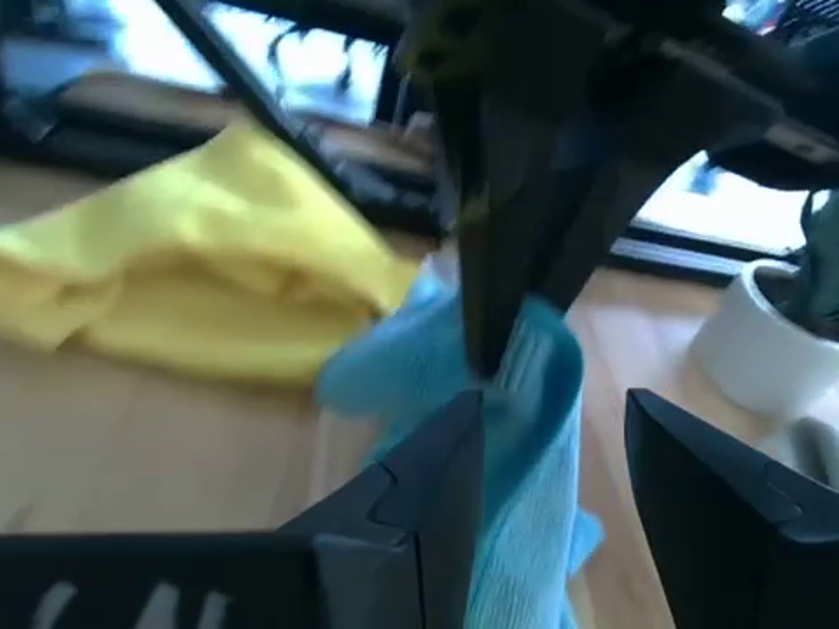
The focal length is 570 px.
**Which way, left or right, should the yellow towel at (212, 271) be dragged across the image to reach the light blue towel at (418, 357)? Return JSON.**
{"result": "right"}

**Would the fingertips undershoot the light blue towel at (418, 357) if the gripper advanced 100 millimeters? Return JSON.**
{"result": false}

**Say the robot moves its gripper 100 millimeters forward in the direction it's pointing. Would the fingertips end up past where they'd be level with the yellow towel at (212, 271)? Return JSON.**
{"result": false}

